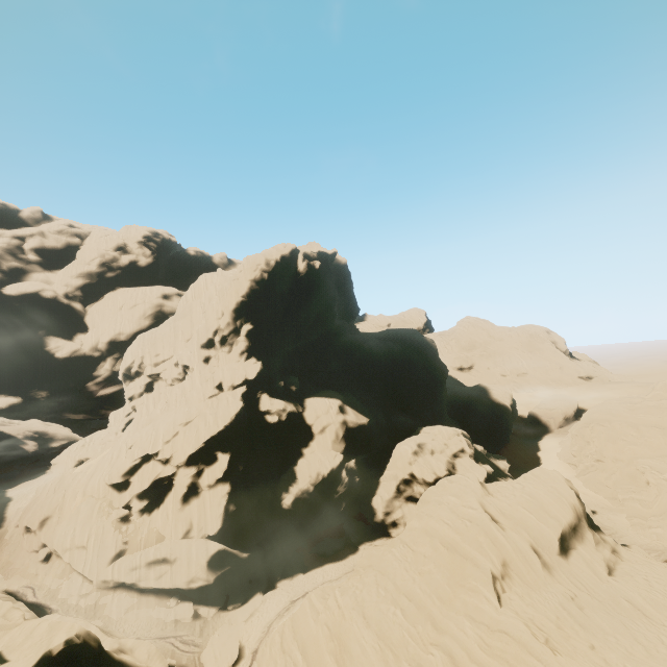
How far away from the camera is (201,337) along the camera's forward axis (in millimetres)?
52219

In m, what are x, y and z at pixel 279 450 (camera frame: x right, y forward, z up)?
(-7.29, 45.28, -15.92)

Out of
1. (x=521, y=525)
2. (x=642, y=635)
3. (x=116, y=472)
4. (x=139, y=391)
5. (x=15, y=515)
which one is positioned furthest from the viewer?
(x=139, y=391)

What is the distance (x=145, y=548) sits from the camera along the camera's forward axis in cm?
3669

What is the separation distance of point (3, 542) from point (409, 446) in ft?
171

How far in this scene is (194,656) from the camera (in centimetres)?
2928

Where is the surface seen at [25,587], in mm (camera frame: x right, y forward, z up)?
(-32493, 35188, -26775)

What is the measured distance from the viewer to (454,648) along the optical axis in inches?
710

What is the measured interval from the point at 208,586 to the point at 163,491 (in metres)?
12.0

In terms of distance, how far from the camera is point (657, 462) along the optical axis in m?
40.8

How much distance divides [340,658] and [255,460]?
78.5ft

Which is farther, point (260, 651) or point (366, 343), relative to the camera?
point (366, 343)

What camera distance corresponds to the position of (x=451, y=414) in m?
70.8

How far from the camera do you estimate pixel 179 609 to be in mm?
33312

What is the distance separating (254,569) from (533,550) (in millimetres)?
30413

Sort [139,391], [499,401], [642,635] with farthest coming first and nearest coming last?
[499,401] → [139,391] → [642,635]

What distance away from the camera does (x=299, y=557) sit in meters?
41.0

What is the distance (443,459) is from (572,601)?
2353 centimetres

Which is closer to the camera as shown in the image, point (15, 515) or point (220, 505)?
point (220, 505)

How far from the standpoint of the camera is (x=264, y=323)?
5066cm

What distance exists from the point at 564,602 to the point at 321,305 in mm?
46148

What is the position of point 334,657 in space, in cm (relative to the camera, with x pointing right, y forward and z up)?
(3, 2116, -2053)

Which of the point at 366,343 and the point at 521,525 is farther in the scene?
the point at 366,343
